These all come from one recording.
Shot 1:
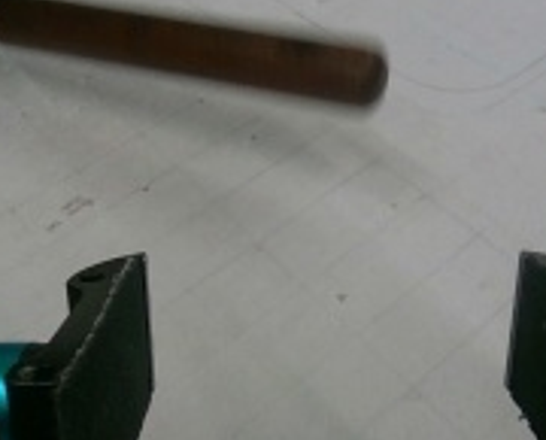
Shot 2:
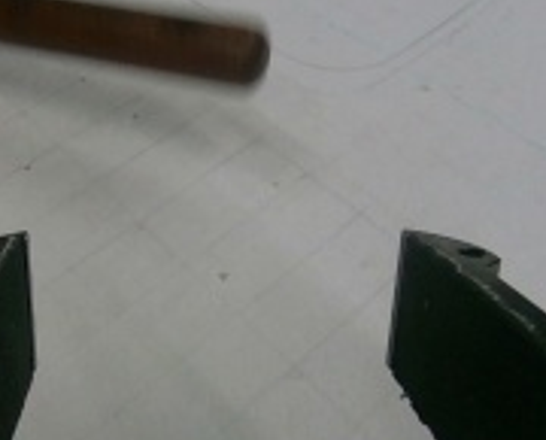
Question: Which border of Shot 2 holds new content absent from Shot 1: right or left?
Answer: right

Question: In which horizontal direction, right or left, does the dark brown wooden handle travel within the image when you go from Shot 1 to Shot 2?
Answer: left

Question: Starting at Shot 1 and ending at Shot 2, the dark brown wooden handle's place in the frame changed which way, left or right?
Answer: left

